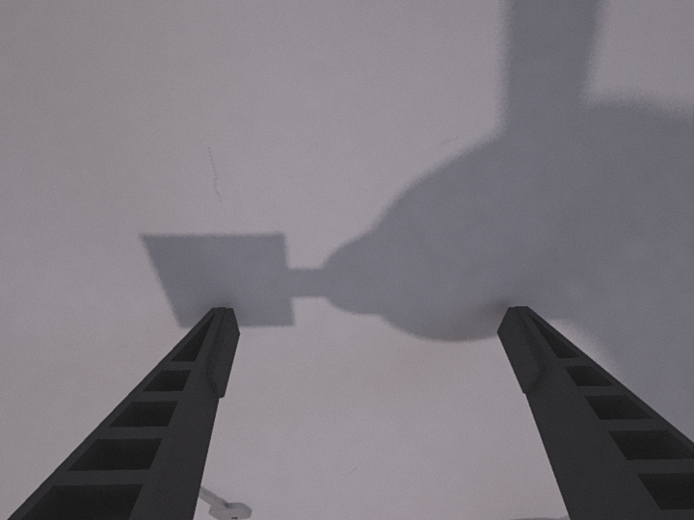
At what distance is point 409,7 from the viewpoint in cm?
5.5

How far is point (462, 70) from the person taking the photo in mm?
61

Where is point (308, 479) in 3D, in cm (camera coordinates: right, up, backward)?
(-1.9, -11.2, -18.1)

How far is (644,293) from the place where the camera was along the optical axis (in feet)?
0.329

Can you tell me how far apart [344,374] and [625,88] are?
0.103 metres

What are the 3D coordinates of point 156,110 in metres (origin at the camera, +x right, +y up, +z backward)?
(-0.034, 0.027, -0.063)

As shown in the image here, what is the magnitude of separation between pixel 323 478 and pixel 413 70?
0.189 meters

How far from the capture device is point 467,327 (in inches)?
4.21

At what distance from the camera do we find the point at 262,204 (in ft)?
0.250

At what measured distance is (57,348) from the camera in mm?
104

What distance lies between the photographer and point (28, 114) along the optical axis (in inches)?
2.46

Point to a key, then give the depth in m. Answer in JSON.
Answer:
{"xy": [225, 507], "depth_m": 0.196}

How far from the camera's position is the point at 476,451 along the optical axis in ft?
0.549
